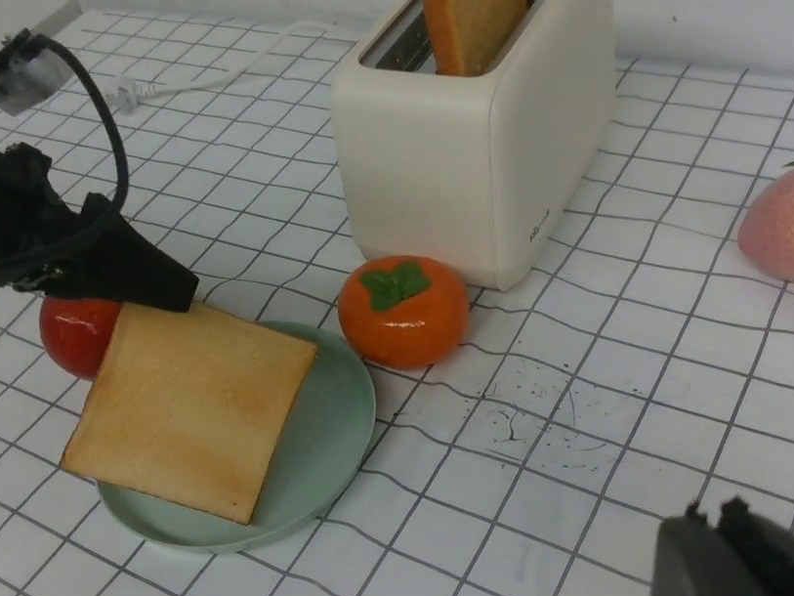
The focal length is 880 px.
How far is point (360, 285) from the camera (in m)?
0.576
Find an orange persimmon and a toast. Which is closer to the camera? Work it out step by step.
Orange persimmon: pixel (405, 294), depth ~ 56.7 cm
Toast: pixel (201, 377), depth ~ 51.3 cm
Depths: 51.3 < 56.7
Answer: toast
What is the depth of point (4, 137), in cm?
95.9
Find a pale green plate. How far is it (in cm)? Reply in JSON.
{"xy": [327, 433], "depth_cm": 56.9}
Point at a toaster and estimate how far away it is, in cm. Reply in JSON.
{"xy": [466, 149], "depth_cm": 52.9}
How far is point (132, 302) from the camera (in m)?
0.469
